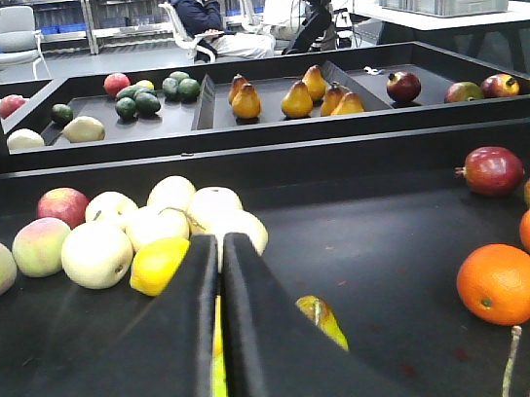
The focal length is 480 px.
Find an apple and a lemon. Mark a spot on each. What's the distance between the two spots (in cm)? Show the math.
Apple: pixel (403, 85), depth ≈ 116.4 cm
Lemon: pixel (156, 261), depth ≈ 56.2 cm
Difference across the image ≈ 59.4 cm
Depth difference = 116.4 − 56.2 = 60.2 cm
Straight-line distance = √(difference across the image² + depth difference²) = √(59.4² + 60.2²) = 84.6 cm
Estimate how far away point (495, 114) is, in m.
0.922
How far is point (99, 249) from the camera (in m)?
0.582
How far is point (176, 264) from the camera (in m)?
0.564
